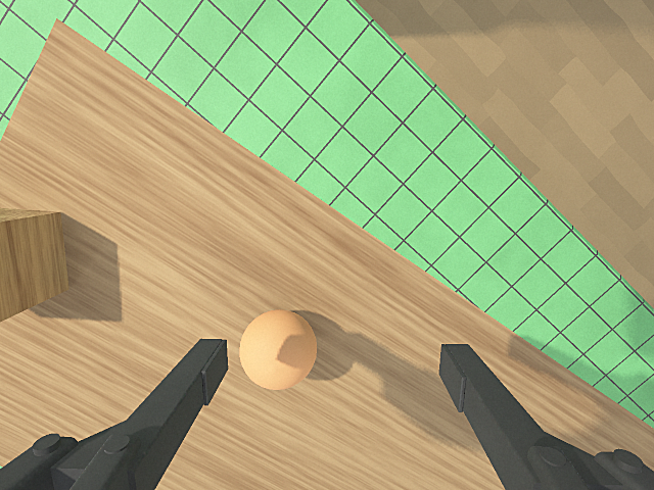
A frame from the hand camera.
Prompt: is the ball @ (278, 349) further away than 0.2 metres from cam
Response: Nope

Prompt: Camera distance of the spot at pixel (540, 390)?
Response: The camera is separated from the spot at pixel (540, 390) by 20.6 centimetres.

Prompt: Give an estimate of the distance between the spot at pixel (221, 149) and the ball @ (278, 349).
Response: A string stretched from the spot at pixel (221, 149) to the ball @ (278, 349) would measure 10.4 centimetres.

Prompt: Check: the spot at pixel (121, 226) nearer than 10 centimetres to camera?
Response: Nope

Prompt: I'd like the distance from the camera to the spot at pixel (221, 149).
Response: The spot at pixel (221, 149) is at a depth of 17.2 centimetres.

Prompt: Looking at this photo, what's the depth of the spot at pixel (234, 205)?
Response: The estimated depth of the spot at pixel (234, 205) from the camera is 17.8 centimetres.

